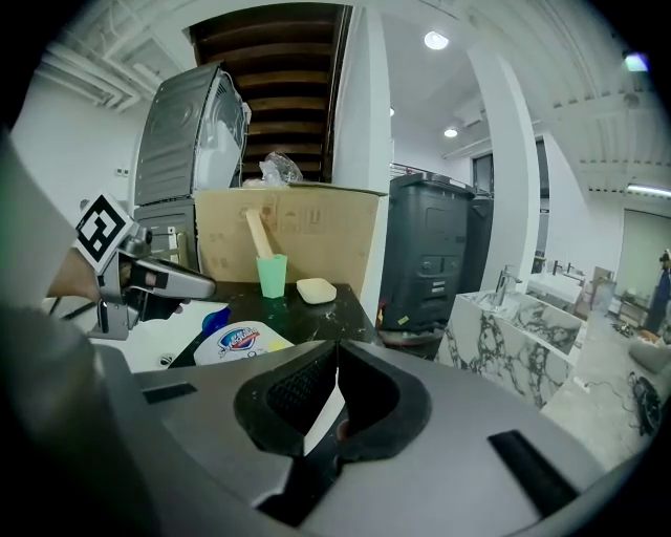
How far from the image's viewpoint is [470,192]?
2.329 feet

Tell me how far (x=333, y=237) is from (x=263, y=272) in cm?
19.5

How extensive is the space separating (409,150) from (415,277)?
4692 millimetres

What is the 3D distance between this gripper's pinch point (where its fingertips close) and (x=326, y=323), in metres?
0.17

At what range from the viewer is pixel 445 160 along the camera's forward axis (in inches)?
152.31

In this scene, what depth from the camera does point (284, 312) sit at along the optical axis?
11.54 inches

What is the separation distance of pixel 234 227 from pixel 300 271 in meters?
0.21

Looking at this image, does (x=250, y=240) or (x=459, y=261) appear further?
(x=459, y=261)

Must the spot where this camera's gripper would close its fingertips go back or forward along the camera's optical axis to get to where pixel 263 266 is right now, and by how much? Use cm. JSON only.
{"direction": "forward", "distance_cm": 22.3}

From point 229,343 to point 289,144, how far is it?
2.27m

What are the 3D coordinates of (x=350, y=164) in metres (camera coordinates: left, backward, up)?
(-0.087, -0.908, 0.633)

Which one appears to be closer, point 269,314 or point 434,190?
point 269,314

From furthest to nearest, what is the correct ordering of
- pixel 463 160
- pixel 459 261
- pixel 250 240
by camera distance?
pixel 463 160, pixel 459 261, pixel 250 240

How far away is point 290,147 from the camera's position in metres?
1.69

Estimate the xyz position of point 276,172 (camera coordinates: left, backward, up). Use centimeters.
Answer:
(20.5, -47.5, 30.9)

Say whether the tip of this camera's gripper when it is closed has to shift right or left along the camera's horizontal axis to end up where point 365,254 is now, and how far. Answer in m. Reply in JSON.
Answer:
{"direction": "right", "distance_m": 0.089}

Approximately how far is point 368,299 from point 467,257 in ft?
2.57

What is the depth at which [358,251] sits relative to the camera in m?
0.44

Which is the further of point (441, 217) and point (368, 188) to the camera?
point (441, 217)

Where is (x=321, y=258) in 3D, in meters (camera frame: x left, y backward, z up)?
(0.043, -0.430, 0.015)

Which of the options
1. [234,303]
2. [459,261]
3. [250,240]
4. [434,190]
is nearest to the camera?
[234,303]

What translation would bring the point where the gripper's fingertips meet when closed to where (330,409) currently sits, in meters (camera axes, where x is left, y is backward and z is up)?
(0.000, -0.027, -0.103)

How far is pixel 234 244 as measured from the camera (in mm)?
385

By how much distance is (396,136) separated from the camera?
3.55 m

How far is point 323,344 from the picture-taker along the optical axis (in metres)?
0.10

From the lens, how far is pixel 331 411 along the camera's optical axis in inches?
5.19

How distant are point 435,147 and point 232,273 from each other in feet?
19.16
